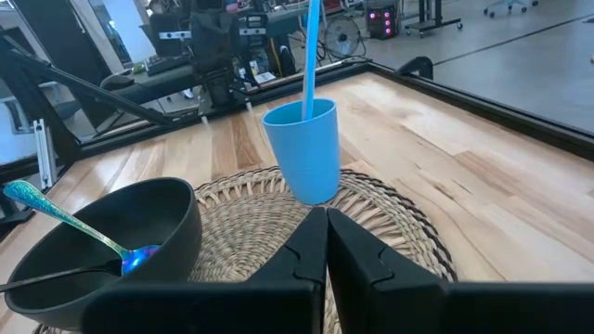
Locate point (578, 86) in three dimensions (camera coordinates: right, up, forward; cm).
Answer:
(205.5, 60.3, 218.3)

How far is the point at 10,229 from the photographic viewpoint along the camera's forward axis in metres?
0.476

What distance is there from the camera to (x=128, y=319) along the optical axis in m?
0.036

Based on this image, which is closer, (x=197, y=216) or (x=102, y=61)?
(x=197, y=216)

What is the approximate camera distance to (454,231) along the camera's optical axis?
10.75 inches

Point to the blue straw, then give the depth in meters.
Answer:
(309, 51), 0.221 meters

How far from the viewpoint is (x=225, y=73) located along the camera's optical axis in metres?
0.694

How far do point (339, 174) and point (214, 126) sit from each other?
413 millimetres

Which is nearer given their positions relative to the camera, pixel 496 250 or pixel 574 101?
pixel 496 250

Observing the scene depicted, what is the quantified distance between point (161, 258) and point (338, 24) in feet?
18.540

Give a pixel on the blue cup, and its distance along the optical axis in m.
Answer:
[306, 152], 0.301 m

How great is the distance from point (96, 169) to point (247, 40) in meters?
0.412

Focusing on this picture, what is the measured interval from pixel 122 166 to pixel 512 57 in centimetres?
359.3

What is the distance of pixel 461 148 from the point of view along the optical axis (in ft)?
1.247

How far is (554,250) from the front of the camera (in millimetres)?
234

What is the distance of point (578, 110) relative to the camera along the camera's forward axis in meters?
1.922

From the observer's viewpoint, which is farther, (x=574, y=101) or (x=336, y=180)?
(x=574, y=101)

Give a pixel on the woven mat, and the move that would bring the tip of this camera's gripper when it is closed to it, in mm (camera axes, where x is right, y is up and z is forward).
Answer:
(407,236), offset (90, -43, 165)

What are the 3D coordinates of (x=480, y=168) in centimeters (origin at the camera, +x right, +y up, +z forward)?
(20.7, 0.1, 33.9)

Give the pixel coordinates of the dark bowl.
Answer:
(172, 231)

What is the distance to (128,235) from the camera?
32.0cm
